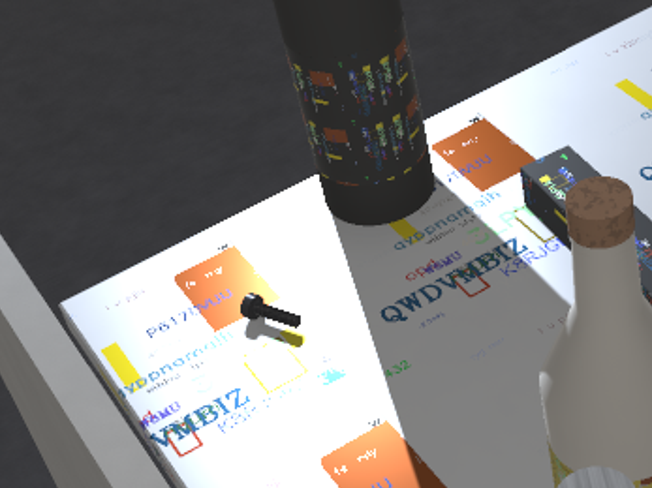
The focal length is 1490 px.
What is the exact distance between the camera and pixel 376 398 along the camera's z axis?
1003mm

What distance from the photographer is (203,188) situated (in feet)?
8.453

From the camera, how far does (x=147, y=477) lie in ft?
2.097

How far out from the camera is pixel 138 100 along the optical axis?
9.254 feet

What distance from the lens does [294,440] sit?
0.990 metres

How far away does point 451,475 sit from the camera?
3.081ft

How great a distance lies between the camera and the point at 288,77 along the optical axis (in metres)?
2.781

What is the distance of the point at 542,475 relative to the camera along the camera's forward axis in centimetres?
92.4
